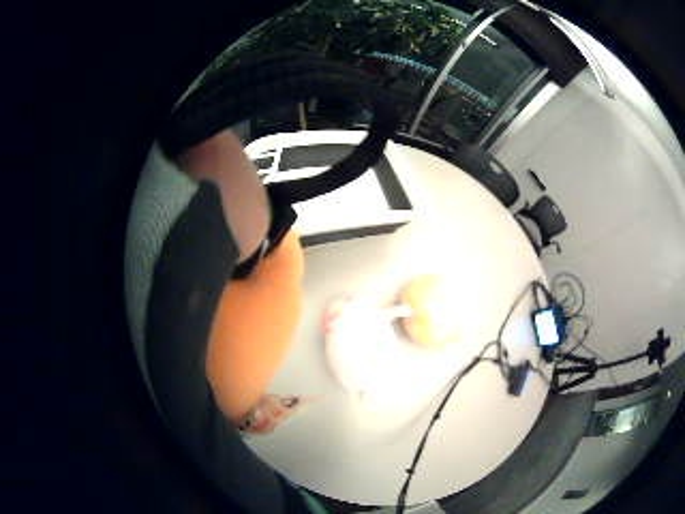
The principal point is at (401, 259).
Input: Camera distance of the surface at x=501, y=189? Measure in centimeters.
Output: 70.6
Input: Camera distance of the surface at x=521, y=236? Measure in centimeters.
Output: 66.8
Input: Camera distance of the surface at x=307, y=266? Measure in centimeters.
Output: 30.6
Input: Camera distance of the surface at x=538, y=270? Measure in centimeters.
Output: 61.8
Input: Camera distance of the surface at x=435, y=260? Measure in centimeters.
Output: 42.7
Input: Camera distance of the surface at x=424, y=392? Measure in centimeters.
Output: 28.1
